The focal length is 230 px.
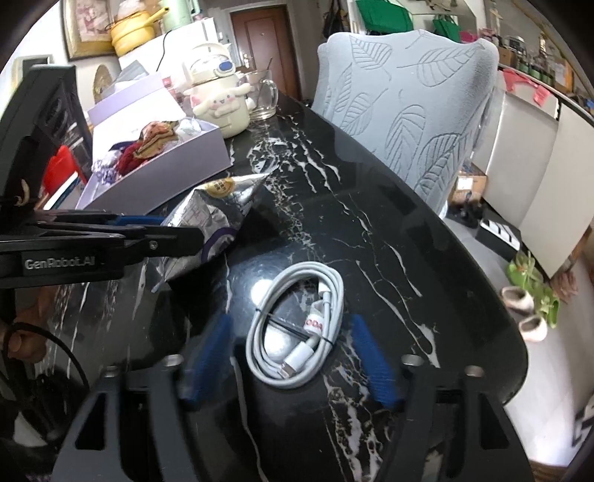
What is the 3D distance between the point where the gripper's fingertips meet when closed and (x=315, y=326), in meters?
0.02

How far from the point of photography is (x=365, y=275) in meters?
0.15

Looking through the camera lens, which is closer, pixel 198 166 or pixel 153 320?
pixel 153 320

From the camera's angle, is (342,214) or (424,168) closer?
(342,214)

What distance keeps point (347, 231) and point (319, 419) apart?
0.434ft

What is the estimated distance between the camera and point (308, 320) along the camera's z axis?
11.8cm

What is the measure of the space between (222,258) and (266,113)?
379 mm

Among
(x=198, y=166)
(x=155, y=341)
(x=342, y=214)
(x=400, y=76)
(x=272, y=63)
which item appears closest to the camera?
(x=155, y=341)

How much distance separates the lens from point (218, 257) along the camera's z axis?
174 millimetres

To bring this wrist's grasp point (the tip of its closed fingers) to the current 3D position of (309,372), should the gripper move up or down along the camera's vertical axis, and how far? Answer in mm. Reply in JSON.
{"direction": "down", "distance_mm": 23}

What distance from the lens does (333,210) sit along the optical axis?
0.632 feet

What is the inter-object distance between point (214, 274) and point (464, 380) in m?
0.17

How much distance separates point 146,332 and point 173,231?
0.08m

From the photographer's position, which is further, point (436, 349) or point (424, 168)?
point (424, 168)

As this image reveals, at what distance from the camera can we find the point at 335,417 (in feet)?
0.30

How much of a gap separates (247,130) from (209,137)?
0.17 m

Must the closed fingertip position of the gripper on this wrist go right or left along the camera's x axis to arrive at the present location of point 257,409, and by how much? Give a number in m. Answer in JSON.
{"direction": "left", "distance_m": 0.019}

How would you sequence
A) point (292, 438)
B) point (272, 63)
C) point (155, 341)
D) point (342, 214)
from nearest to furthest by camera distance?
point (292, 438) → point (155, 341) → point (342, 214) → point (272, 63)

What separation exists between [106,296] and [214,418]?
6.26 inches

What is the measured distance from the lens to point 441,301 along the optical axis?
0.12 meters

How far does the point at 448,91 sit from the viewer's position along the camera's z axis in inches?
7.58

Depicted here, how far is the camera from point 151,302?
15.4 cm

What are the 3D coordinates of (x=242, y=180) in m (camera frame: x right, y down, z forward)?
(-0.037, -0.054, 0.159)

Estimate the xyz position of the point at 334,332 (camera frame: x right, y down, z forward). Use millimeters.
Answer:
(22, 41, 113)

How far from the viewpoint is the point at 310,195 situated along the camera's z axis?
210 millimetres

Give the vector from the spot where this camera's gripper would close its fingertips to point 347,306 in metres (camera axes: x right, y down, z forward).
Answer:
(0.032, -0.004, 0.004)

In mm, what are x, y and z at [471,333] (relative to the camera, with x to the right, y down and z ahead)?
(112, 50, 104)
